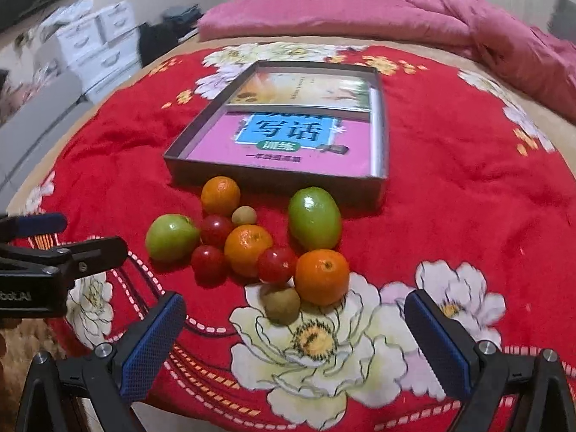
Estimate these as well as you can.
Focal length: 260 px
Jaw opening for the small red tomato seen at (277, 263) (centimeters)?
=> 2.6 centimeters, roughly.
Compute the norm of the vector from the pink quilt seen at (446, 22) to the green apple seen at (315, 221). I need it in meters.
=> Looks like 0.822 meters.
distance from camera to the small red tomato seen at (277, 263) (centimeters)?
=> Depth: 17.4 centimeters.
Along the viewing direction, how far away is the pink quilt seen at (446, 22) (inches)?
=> Roughly 21.4 inches from the viewpoint.
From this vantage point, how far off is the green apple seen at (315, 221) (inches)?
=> I'd say 8.0 inches.
